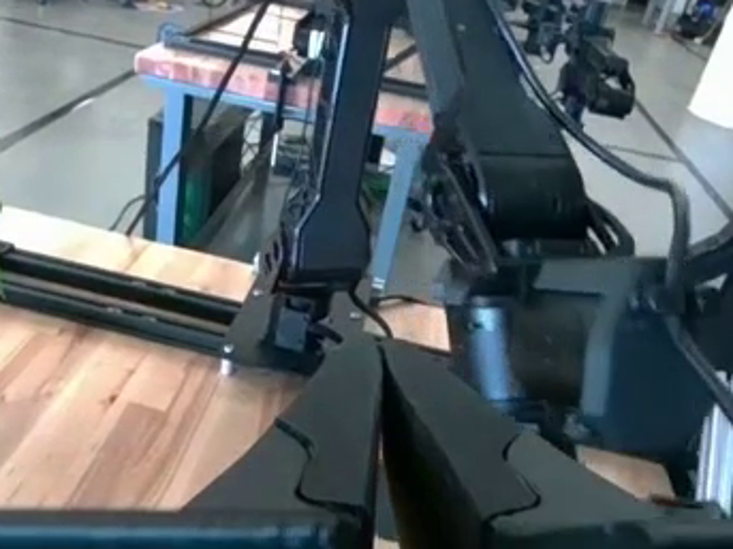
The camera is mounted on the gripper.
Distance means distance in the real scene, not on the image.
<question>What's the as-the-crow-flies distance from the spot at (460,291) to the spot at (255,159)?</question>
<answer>8.3 ft</answer>
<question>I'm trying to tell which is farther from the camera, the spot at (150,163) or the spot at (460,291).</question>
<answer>The spot at (150,163)</answer>
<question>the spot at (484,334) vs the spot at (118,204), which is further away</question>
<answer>The spot at (118,204)</answer>
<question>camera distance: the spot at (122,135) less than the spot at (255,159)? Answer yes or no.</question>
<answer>No</answer>
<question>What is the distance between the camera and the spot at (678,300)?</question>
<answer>1.0 ft</answer>
